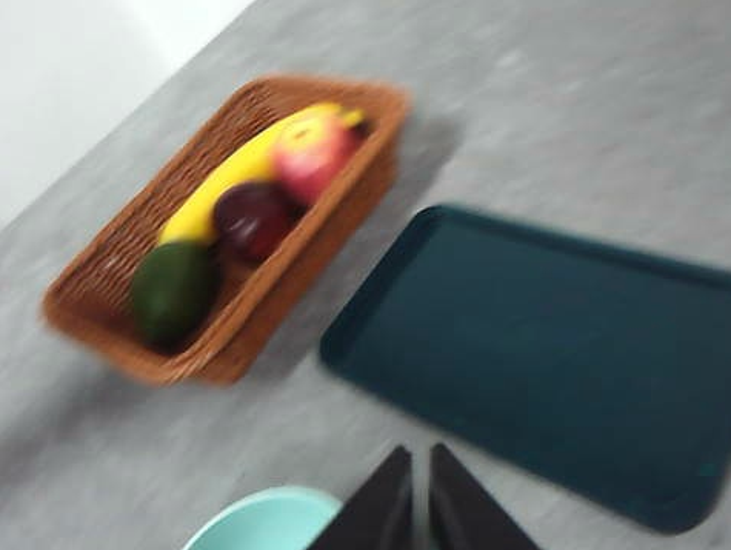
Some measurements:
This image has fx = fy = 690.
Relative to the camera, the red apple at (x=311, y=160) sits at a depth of 0.526 m.
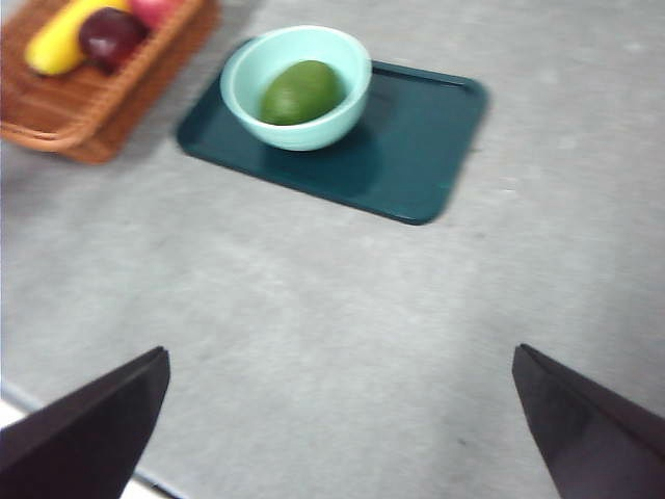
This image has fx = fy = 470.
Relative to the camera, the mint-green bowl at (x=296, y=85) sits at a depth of 0.391 m.
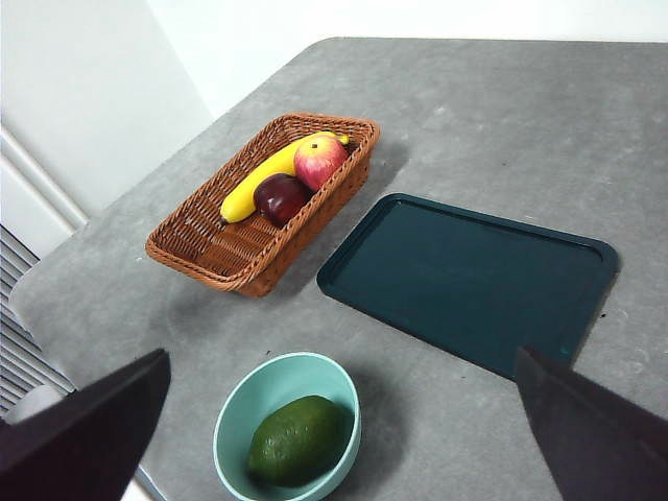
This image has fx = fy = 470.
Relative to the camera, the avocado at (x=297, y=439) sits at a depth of 0.361 m.
